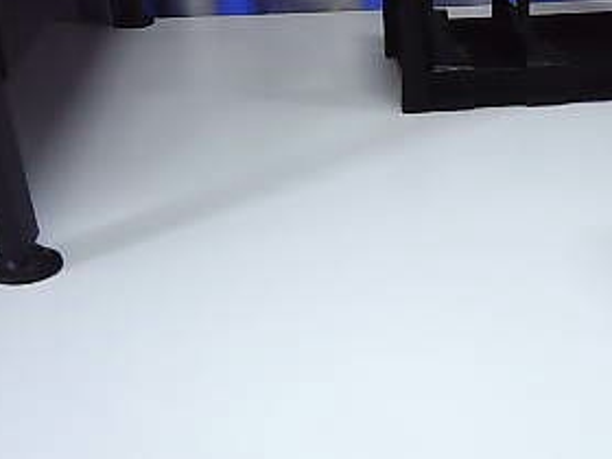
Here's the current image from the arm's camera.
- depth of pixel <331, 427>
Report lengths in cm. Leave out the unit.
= 31.4
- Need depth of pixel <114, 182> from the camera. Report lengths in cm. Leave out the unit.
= 49.7
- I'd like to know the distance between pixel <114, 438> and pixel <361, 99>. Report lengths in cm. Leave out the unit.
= 32.0
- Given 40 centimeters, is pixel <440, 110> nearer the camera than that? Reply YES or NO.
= NO
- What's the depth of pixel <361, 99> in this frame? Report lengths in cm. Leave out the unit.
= 58.9
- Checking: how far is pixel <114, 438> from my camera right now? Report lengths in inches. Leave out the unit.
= 12.5
